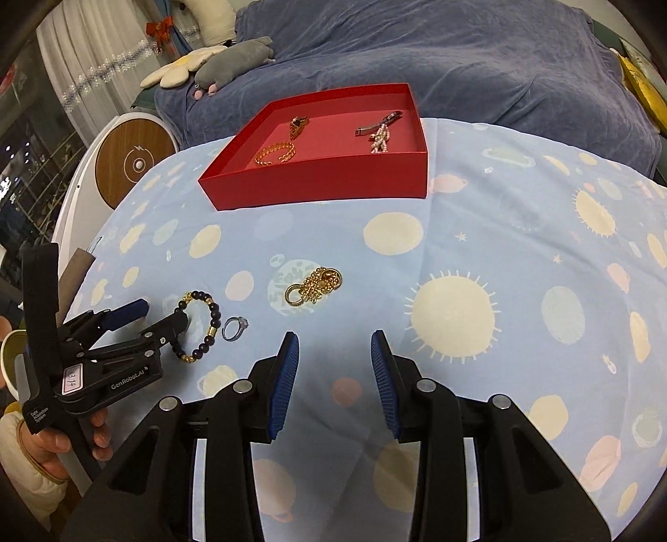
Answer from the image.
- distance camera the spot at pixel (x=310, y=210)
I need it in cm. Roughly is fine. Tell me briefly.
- Approximately 25 cm.
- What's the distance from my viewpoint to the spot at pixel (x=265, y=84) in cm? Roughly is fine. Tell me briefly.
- About 75 cm.
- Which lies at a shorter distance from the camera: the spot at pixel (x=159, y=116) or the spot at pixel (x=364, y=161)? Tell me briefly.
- the spot at pixel (x=364, y=161)
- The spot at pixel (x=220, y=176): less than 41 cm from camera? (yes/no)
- Yes
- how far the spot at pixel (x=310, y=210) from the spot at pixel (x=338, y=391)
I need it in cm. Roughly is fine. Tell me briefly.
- Roughly 17 cm in a straight line.
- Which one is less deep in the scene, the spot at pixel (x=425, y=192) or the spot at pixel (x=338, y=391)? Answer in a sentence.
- It looks like the spot at pixel (x=338, y=391) is nearer.
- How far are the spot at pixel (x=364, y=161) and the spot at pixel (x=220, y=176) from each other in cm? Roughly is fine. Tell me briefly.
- 15 cm
